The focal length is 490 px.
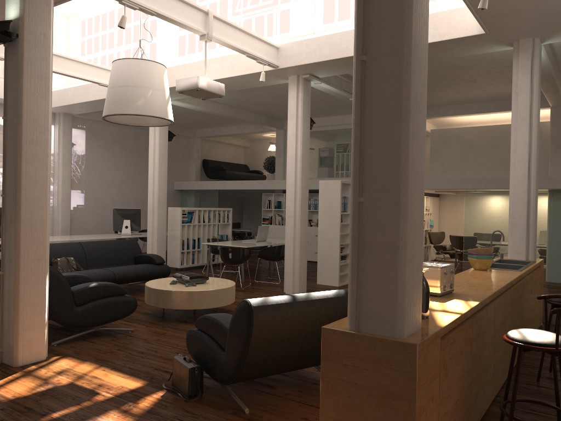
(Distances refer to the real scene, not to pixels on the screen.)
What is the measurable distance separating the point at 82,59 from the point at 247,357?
15.0 meters

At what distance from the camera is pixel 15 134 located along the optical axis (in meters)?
5.83

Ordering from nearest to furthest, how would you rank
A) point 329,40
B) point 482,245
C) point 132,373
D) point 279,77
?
point 132,373, point 329,40, point 279,77, point 482,245

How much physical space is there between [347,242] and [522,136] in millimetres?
5401

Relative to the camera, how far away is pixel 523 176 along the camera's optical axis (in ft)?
27.6

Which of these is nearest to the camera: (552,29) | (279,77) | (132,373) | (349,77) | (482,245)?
(132,373)

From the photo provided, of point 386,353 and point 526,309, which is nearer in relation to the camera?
point 386,353

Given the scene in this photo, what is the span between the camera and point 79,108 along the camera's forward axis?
1553 centimetres

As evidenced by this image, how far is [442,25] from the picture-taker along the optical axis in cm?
854

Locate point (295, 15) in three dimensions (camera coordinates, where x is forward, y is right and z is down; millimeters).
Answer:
(11564, 359, -4649)

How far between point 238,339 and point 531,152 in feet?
21.2

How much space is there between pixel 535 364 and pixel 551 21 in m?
5.21

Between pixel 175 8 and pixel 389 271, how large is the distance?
661 centimetres

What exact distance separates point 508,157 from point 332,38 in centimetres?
811

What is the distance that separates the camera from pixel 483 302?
4573mm

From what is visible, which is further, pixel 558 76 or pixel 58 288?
pixel 558 76

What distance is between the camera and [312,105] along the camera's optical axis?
15913mm

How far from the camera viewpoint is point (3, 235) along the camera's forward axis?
5.96m

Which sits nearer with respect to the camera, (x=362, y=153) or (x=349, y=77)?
(x=362, y=153)

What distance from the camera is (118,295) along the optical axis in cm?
731

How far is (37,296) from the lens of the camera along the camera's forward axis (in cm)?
603

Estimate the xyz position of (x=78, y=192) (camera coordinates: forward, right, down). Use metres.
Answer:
(17.36, -7.21, -0.66)

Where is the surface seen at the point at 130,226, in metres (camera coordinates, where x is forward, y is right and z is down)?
(15.96, -4.94, 0.53)
